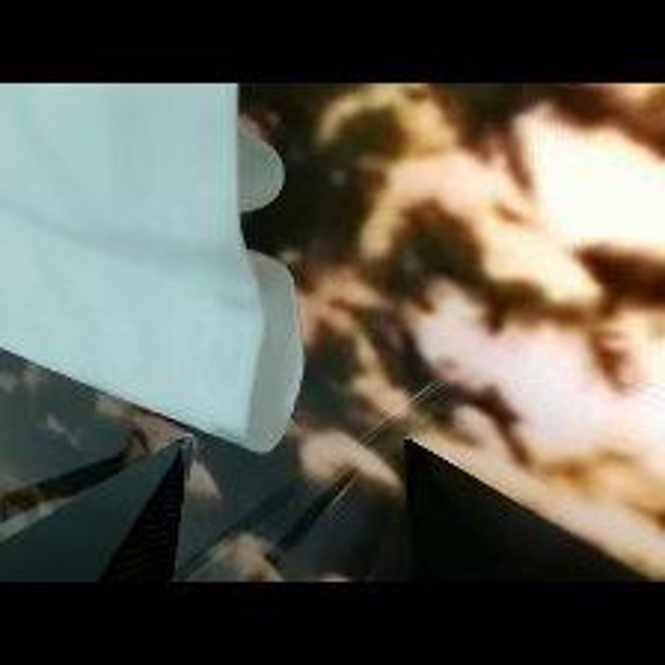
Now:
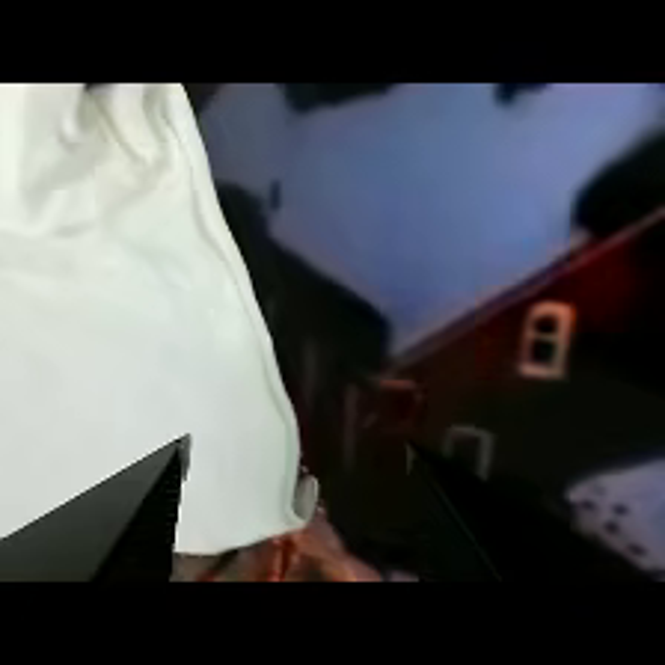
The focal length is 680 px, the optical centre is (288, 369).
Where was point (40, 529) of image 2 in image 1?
on the gripper
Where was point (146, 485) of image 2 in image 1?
on the gripper
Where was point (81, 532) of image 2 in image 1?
on the gripper
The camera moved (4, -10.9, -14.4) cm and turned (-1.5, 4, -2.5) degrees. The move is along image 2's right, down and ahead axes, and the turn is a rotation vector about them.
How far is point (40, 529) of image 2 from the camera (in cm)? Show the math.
Same point in image 1: it moves with the camera, so can't triangulate
Depth ~ 11.2 cm
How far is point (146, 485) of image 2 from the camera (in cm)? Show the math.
Same point in image 1: it moves with the camera, so can't triangulate
Depth ~ 13.3 cm
